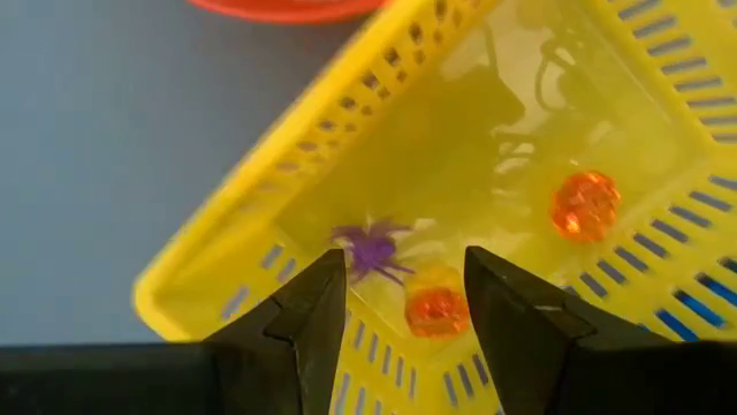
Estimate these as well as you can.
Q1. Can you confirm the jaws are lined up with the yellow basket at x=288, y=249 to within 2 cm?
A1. nope

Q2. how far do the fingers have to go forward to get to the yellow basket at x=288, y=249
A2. 2.6 cm

